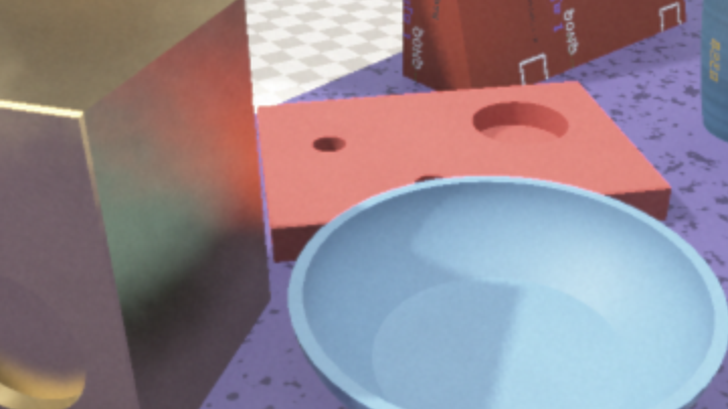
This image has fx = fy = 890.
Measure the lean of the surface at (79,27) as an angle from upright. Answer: approximately 90°
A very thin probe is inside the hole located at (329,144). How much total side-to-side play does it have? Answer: approximately 9 mm
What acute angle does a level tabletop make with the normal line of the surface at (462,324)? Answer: approximately 90°
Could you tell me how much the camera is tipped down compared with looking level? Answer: approximately 32°
